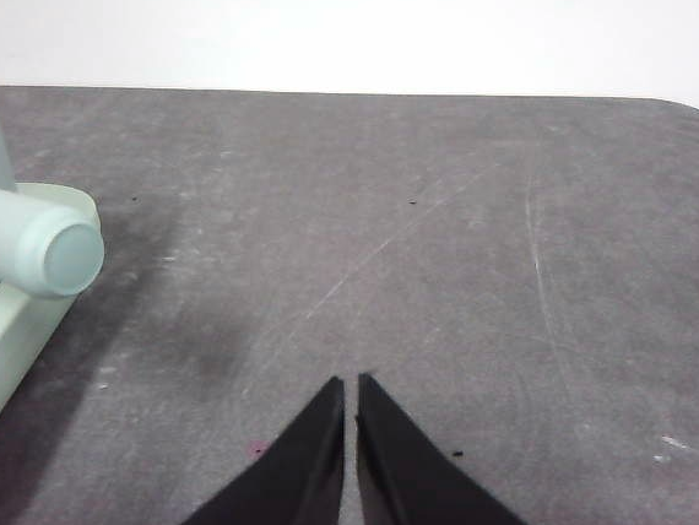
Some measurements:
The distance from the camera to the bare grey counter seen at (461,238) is 40.5 cm.
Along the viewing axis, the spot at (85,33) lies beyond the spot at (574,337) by 32.0 cm.
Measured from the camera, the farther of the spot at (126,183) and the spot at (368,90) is the spot at (368,90).
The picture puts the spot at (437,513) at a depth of 7.2 cm.
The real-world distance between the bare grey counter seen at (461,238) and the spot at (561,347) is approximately 12.0 cm.
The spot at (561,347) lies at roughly 31.1 cm from the camera.
